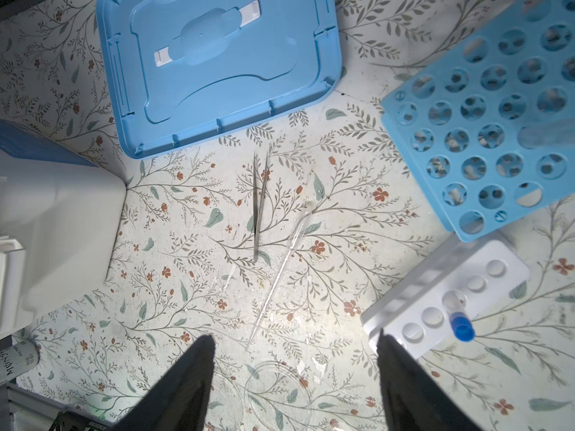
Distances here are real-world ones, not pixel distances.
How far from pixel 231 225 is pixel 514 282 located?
0.961 ft

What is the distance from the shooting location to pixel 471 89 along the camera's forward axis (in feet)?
0.57

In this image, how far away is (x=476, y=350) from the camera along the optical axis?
0.24 metres

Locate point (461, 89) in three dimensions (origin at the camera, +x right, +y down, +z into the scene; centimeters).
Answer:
(13.4, -9.0, 17.9)

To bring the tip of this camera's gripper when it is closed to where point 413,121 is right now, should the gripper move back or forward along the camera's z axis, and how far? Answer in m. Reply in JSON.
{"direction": "forward", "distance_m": 0.097}

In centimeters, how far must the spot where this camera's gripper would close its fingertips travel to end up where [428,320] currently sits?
17.4

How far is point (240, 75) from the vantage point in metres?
0.30

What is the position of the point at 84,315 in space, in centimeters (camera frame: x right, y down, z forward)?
(-36.9, 17.1, 46.0)

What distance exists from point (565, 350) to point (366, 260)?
0.19 metres

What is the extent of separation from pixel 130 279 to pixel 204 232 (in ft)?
0.56

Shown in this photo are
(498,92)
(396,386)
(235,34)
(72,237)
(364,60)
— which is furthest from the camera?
(72,237)

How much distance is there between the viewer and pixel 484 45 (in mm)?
171

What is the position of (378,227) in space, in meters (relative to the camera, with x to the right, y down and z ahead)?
(0.100, 0.012, 0.262)

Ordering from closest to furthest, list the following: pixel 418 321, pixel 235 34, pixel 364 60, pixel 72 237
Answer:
pixel 418 321, pixel 364 60, pixel 235 34, pixel 72 237

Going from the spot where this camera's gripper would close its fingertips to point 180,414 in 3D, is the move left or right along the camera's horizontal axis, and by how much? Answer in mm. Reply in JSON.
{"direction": "left", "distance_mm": 32}

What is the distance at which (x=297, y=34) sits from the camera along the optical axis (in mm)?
268

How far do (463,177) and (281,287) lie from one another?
22.4cm

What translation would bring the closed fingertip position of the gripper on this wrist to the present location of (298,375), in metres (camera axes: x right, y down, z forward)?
(0.012, 0.144, 0.218)

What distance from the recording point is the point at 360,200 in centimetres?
26.6

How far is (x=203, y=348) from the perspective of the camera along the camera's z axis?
8.6 cm

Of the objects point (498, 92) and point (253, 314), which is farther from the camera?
point (253, 314)

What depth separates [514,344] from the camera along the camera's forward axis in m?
0.23

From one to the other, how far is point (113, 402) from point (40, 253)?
313 millimetres

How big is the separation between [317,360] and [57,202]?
35.3cm

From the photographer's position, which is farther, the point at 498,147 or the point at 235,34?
the point at 235,34

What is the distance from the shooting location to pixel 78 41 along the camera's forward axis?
403 millimetres

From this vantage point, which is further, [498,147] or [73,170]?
[73,170]
